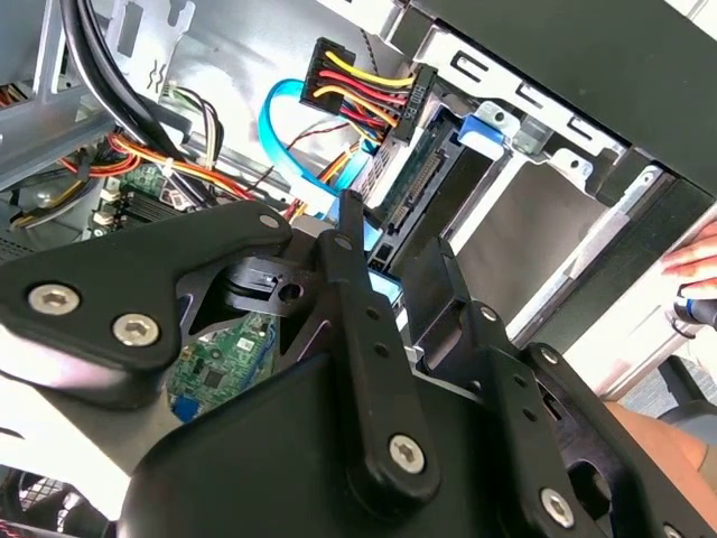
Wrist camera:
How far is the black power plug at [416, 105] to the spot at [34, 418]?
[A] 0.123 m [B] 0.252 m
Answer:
A
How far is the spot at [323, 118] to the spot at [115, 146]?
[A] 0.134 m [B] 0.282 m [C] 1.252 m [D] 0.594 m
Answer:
A
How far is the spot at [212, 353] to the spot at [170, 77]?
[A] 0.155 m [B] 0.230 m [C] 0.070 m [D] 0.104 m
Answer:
B
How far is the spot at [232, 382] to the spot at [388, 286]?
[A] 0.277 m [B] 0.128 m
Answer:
A
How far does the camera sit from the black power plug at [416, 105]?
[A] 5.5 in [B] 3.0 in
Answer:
A
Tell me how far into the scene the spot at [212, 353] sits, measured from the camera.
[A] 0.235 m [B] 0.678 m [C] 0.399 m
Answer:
C
